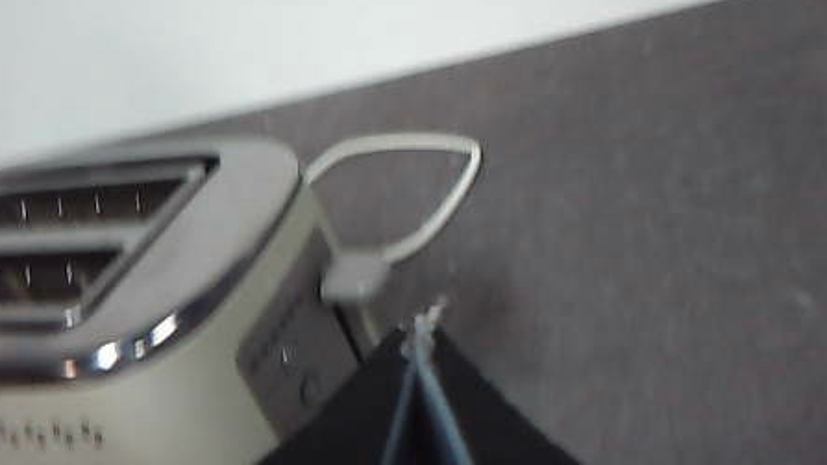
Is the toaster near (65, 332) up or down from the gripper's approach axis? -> In the end effector's frame, pointing straight at the toaster near (65, 332) requires the gripper to move down.
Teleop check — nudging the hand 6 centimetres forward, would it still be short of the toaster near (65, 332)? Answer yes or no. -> yes
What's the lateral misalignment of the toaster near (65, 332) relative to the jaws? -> 13.1 centimetres left to line up with the toaster near (65, 332).
